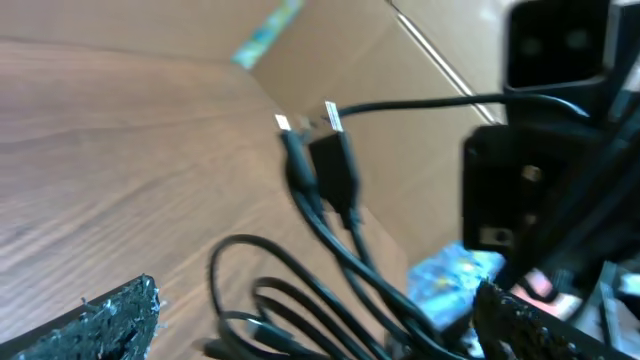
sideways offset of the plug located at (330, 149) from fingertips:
Right 0.004 m.
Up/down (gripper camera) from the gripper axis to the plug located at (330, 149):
Up.
